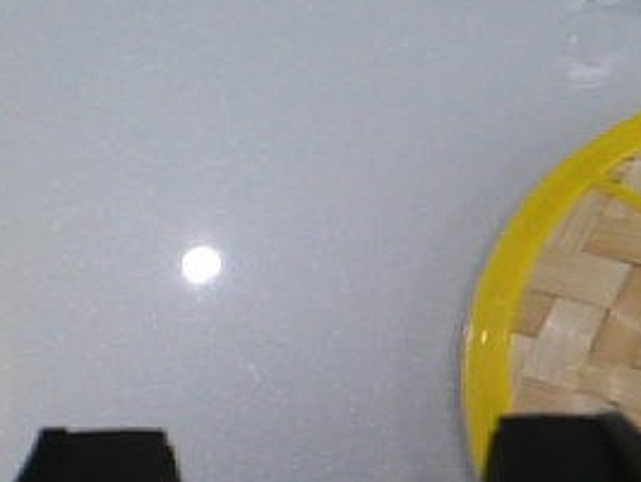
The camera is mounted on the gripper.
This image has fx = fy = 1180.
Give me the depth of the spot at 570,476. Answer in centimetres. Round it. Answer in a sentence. The distance from the camera to the spot at 570,476 comes out to 10 cm.
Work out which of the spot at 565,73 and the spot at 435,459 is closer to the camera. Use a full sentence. The nearer to the camera, of the spot at 565,73 and the spot at 435,459, is the spot at 435,459.
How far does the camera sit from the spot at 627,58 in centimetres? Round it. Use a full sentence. From the viewpoint of this photo, the spot at 627,58 is 45 cm away.
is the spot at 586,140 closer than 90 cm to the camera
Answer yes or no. Yes
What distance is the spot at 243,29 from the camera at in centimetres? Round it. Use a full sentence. The spot at 243,29 appears at a camera distance of 48 cm.
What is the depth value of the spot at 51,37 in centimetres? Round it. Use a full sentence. The z-distance from the camera to the spot at 51,37 is 49 cm.
